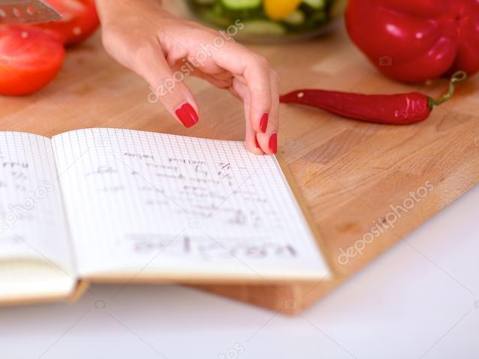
The range from the camera to the open notebook is 68.9 cm.
The distance from the camera to the notebook page at pixel x=180, y=210 is 70.9 cm.
From where the picture was taken, the red bell pepper at pixel x=428, y=5 is about 87.3 cm away.
How much farther the spot at x=10, y=102 is than the spot at x=341, y=266 from the camera: 16.0 cm.
